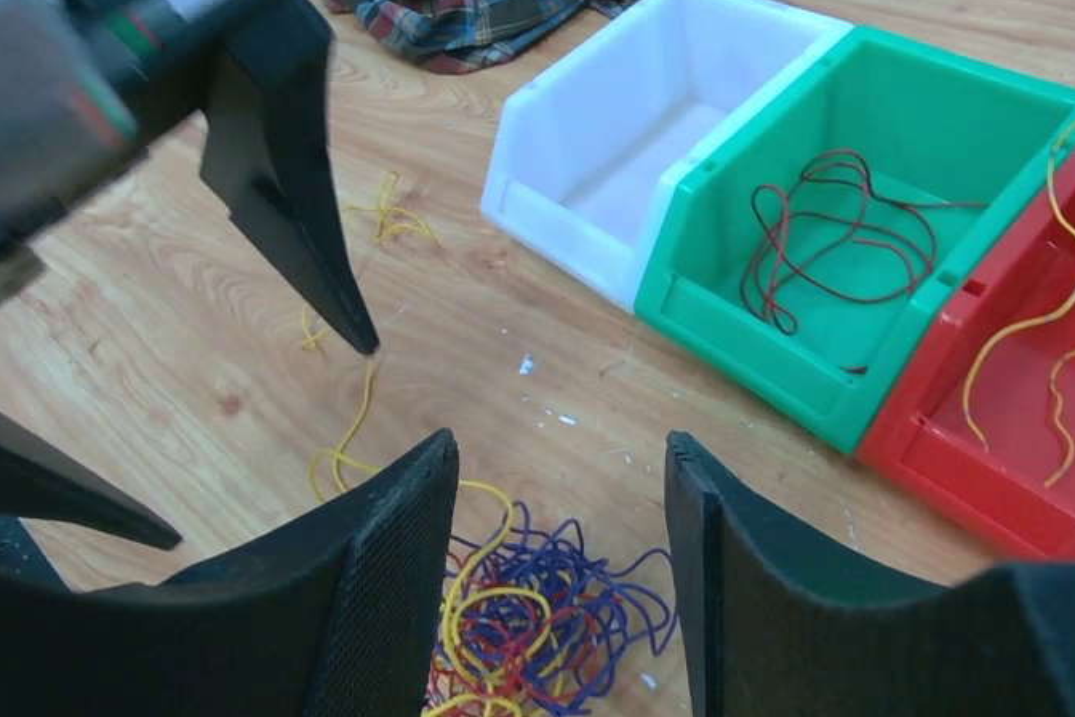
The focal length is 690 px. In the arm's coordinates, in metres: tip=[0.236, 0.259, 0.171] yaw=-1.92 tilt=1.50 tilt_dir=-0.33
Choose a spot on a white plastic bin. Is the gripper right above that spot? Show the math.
White plastic bin: at (632, 108)
Where the gripper would land: (647, 641)
Gap right in the picture ~ 0.008 m, after correcting for the viewing angle (in raw pixels, the point is left of the landing spot)
Gap up in the picture ~ 0.307 m
Picture right, in the arm's axes = (cos(yaw), sin(yaw)) = (cos(-1.92), sin(-1.92)) = (-0.342, -0.940)
Picture up, in the arm's axes = (-sin(yaw), cos(yaw)) = (0.940, -0.342)
Move = gap right * picture right + gap up * picture up = 0.008 * (-0.342, -0.940) + 0.307 * (0.940, -0.342) = (0.286, -0.113) m
Target = tip + move = (0.236, 0.259) + (0.286, -0.113) = (0.522, 0.146) m
Distance to move = sqrt(0.286**2 + (-0.113)**2) = 0.308 m
Lined up (within 0.02 m)? 0.308 >= 0.02, so no
